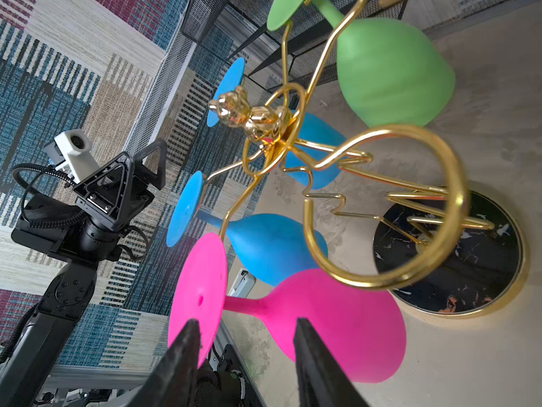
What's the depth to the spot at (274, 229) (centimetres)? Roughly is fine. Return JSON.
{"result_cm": 26}
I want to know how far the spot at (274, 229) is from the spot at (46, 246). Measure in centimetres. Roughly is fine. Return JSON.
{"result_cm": 32}
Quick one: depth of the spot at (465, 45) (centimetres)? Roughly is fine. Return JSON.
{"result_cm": 40}
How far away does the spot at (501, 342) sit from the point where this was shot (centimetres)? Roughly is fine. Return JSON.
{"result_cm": 26}
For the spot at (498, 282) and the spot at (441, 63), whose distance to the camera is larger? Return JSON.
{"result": "spot at (498, 282)"}
